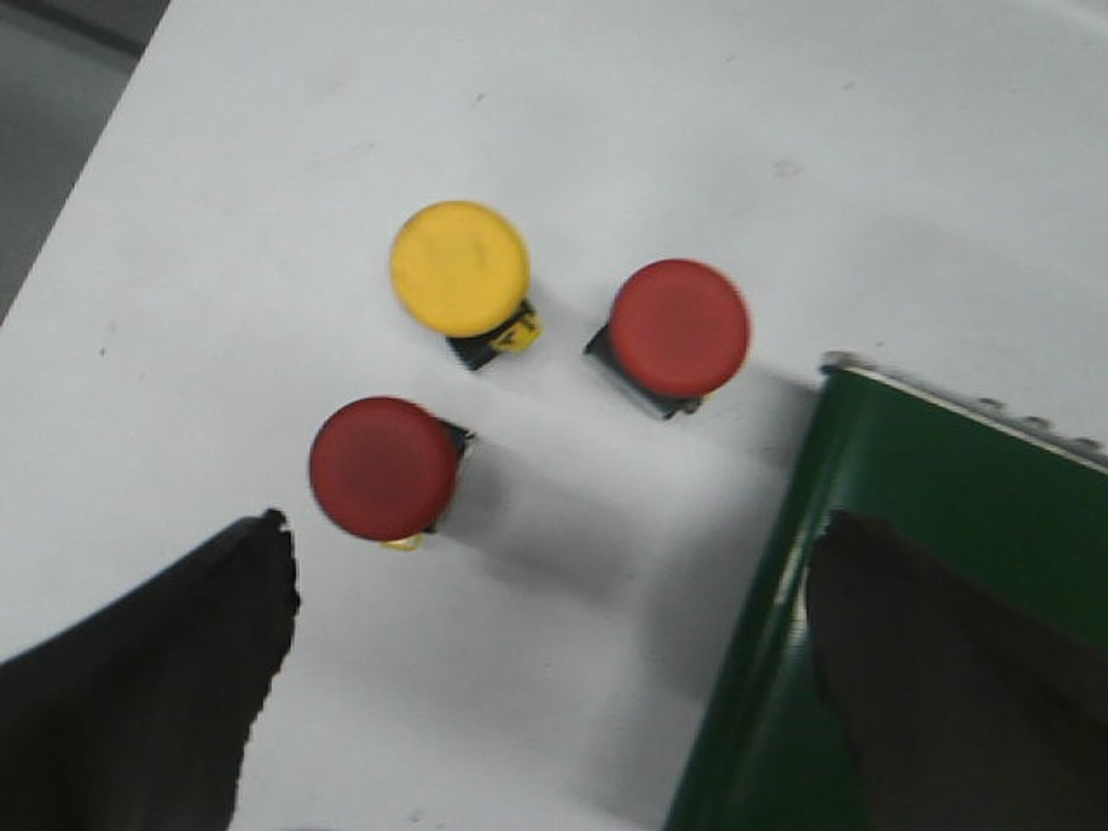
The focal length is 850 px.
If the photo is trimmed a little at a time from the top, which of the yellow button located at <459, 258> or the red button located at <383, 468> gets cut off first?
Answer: The yellow button.
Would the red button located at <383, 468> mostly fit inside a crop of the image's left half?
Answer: Yes.
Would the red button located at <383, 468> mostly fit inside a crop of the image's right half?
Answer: No.
